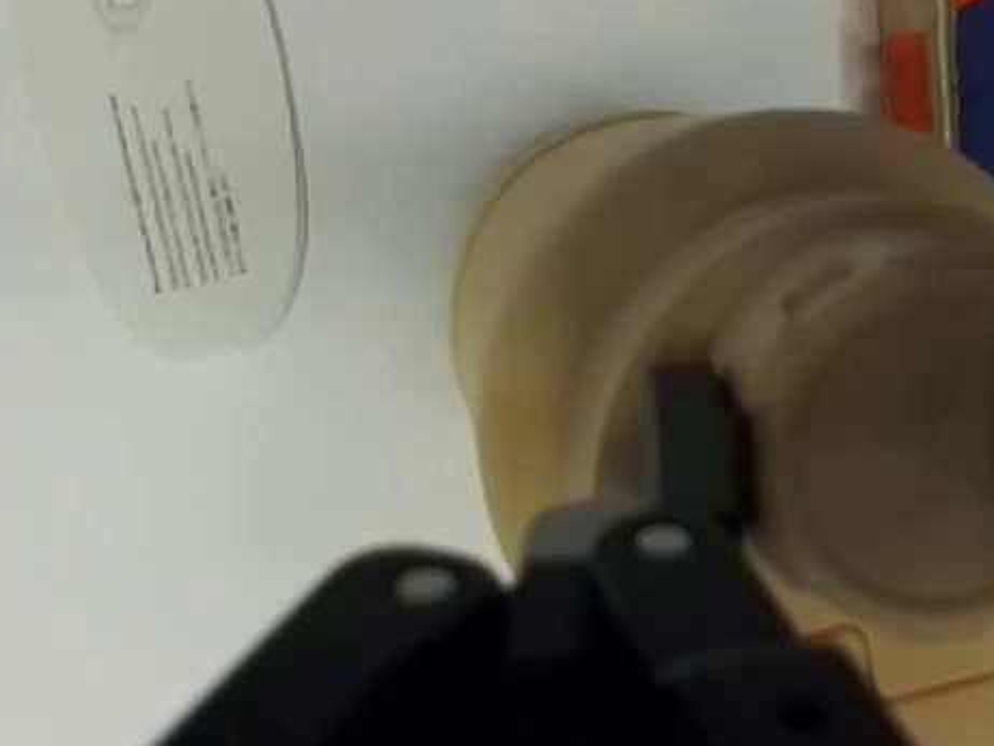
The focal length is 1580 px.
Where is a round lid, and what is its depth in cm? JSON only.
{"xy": [915, 358], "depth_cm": 15.9}
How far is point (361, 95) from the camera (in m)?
0.42
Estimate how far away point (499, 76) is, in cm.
42.7
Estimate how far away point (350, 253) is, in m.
0.42
